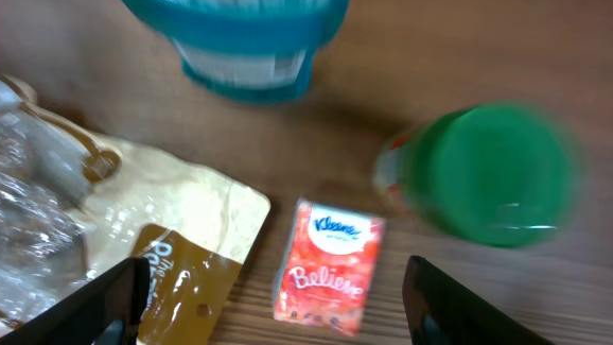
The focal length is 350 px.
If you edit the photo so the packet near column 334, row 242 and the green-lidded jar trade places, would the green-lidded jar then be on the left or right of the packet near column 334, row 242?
left
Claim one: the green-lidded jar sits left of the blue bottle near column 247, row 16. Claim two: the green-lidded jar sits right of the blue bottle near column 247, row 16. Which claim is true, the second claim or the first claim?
the second claim
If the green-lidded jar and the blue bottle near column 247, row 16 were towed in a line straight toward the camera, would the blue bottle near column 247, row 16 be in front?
yes
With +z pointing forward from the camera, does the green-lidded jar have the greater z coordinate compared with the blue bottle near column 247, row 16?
yes
